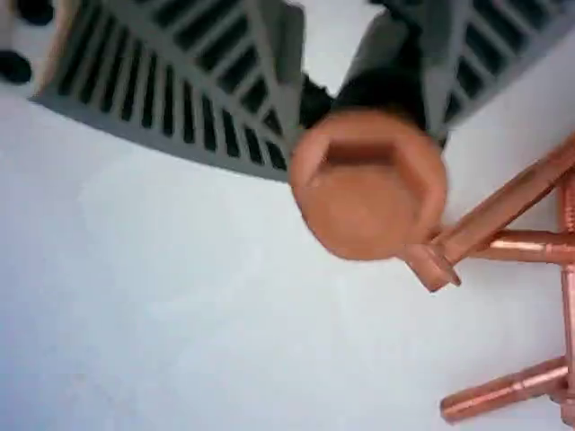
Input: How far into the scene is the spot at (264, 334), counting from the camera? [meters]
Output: Looks like 0.248 meters.
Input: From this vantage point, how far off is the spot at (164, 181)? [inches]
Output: Roughly 9.8 inches from the viewpoint.
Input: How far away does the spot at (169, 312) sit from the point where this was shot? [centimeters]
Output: The camera is 23.8 centimeters from the spot at (169, 312).
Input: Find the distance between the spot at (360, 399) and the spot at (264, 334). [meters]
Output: The distance is about 0.073 meters.
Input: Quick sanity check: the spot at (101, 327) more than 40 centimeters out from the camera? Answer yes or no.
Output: no
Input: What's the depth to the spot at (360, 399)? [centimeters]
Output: I'd say 25.4 centimeters.
